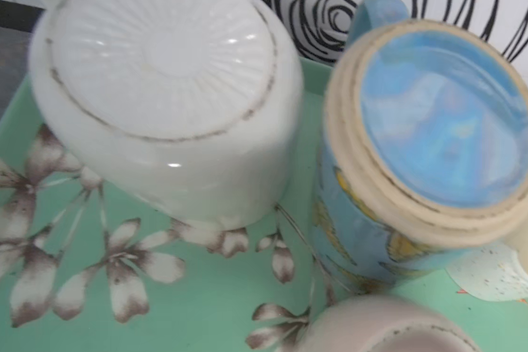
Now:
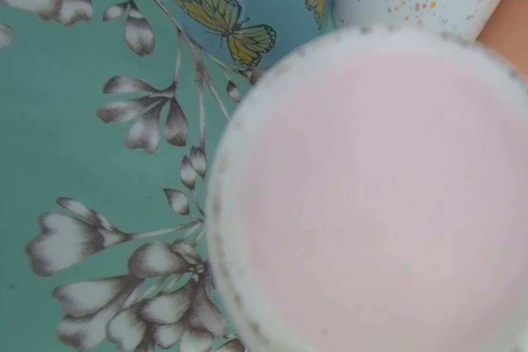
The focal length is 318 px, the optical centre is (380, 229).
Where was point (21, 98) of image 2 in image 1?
[187, 327]
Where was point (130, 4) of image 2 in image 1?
[277, 235]
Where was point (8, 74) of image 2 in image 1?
[178, 305]
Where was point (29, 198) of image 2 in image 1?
out of view
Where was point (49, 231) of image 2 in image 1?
out of view
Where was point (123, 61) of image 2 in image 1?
[269, 289]
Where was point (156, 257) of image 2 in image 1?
out of view
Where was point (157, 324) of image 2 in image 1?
out of view
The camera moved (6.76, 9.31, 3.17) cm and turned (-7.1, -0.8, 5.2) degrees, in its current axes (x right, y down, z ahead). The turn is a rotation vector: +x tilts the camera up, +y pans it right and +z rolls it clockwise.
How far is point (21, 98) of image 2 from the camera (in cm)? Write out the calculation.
Match in image 1: (187, 327)
Lens distortion: small, but non-square pixels can throw off triangulation
Depth ≈ 14.5 cm
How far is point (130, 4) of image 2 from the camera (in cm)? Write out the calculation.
Match in image 1: (277, 235)
Lens distortion: small, but non-square pixels can throw off triangulation
Depth ≈ 16.3 cm
